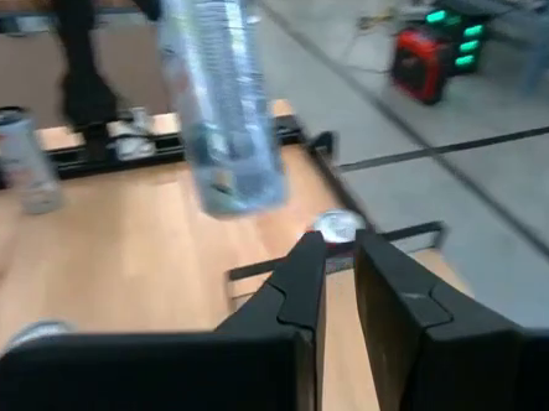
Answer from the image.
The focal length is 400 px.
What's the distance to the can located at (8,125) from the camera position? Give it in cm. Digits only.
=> 52.1
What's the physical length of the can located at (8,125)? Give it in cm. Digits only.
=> 16.2
